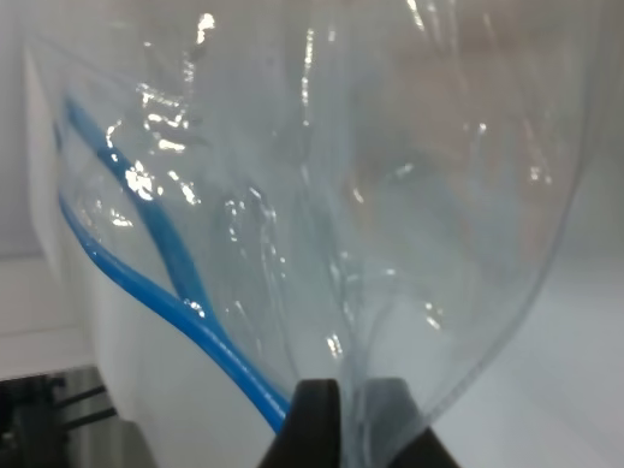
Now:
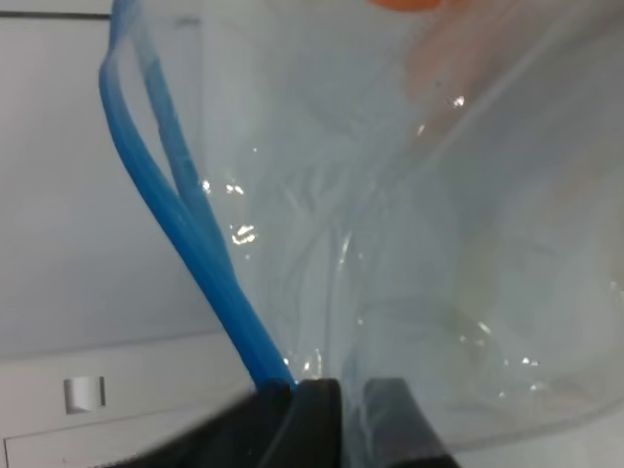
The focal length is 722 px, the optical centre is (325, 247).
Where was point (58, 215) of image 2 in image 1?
out of view
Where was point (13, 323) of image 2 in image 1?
out of view
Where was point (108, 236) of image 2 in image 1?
out of view
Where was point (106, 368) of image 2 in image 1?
out of view
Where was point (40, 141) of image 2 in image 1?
out of view
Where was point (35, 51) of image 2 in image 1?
out of view
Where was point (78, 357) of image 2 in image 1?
out of view
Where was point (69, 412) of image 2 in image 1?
out of view
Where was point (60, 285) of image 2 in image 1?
out of view
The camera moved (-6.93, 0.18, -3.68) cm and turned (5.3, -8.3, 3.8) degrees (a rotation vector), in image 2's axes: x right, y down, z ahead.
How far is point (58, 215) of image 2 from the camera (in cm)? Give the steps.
Match in image 1: out of view, so can't triangulate
Estimated depth ≈ 81.0 cm
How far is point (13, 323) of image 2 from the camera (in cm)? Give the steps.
Match in image 1: out of view, so can't triangulate
Estimated depth ≈ 89.9 cm
